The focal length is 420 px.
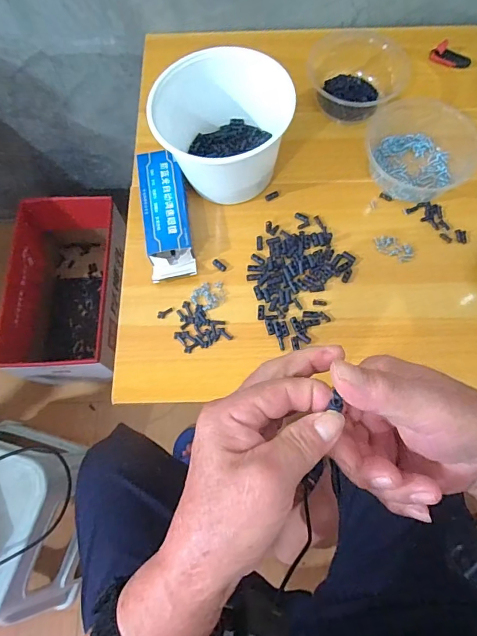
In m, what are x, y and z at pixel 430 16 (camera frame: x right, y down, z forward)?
(0.298, -0.468, 0.642)

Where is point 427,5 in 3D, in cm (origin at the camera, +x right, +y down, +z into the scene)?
(28.7, -47.5, 62.9)

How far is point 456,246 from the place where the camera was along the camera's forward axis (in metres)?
0.526

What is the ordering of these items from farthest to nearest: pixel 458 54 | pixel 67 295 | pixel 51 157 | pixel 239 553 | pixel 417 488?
1. pixel 67 295
2. pixel 51 157
3. pixel 458 54
4. pixel 417 488
5. pixel 239 553

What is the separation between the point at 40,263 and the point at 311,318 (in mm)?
746

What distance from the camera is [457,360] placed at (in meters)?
0.501

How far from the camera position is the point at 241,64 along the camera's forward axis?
49.8 cm

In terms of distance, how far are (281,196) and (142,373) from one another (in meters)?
0.294

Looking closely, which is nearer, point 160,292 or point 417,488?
point 417,488

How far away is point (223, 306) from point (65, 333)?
662 mm

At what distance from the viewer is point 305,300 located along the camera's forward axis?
0.511 meters

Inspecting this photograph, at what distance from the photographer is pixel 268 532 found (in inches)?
8.13

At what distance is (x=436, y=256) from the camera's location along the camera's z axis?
0.525 metres

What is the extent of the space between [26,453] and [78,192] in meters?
0.629

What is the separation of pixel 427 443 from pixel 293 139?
0.508 m

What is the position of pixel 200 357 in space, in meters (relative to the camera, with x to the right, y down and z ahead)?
(-0.045, 0.047, 0.499)

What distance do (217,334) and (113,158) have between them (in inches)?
24.58

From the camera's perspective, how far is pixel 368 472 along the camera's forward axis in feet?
0.779

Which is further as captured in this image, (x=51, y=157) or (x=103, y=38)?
(x=51, y=157)

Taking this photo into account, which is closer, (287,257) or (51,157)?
(287,257)

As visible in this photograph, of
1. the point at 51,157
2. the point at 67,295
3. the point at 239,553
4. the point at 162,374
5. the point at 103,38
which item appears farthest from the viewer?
the point at 67,295

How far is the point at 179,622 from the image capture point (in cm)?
21.1

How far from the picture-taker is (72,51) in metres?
0.703
